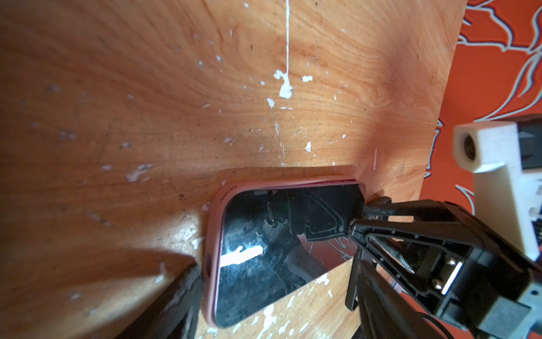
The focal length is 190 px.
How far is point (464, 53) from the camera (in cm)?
49.1
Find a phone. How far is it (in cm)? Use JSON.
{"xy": [258, 260], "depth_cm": 10.7}
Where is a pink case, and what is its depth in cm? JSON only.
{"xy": [223, 192], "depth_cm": 9.7}
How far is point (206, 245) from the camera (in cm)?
9.5
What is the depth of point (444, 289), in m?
0.139
